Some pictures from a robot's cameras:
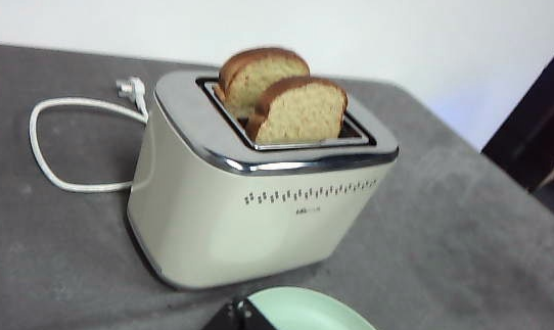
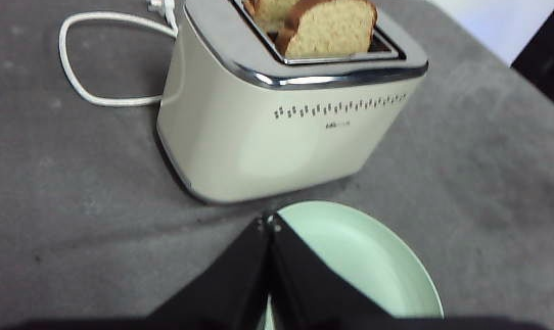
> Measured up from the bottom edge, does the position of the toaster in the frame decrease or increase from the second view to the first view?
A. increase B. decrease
B. decrease
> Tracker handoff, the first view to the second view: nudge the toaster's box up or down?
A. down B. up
B. up
